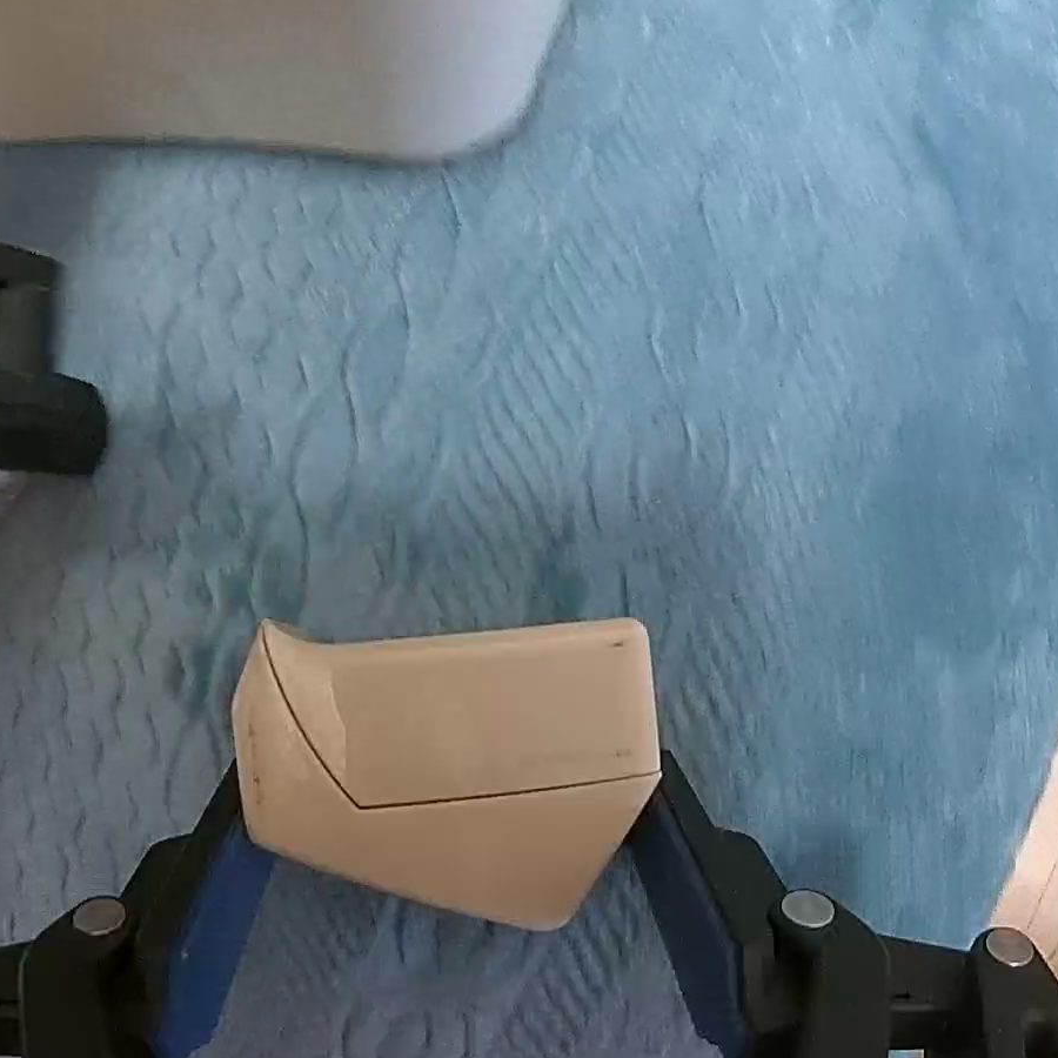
End to end, the beige angular plastic block @ (457, 764) spans about 0.057 m.
The camera is separated from the beige angular plastic block @ (457, 764) by 0.093 m.
